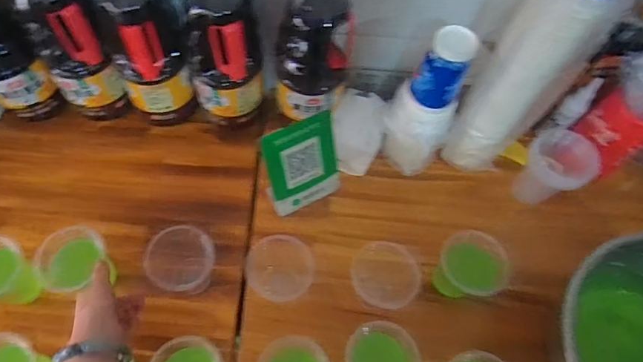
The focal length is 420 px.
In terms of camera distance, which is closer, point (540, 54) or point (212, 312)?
point (540, 54)

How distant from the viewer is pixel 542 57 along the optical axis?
52.1 centimetres

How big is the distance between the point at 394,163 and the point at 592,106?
303 mm

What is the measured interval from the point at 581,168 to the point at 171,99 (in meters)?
0.611

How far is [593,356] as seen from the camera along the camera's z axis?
0.631 m

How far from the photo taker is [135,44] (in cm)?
56.0

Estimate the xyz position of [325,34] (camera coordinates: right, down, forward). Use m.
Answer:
(0.002, -0.205, 0.600)

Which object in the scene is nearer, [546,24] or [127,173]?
[546,24]

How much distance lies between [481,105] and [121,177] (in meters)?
0.585

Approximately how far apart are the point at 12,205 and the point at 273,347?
18.42 inches

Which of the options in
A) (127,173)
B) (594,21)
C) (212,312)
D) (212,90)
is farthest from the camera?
(127,173)

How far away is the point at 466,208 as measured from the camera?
2.571 feet

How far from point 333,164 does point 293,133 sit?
97 mm

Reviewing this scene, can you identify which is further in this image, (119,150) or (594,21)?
(119,150)

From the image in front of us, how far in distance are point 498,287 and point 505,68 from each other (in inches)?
10.80

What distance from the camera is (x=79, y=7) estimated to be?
0.558 meters

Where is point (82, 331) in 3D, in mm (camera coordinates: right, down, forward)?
(-234, 147, 391)

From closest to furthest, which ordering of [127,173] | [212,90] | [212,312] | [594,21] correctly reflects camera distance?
1. [594,21]
2. [212,312]
3. [212,90]
4. [127,173]

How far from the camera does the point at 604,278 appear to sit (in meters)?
0.611

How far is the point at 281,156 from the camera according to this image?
0.599 meters

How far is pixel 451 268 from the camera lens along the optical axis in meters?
0.566

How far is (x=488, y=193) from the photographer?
0.782 meters

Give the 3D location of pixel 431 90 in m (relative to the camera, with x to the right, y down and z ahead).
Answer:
(0.144, -0.120, 0.583)
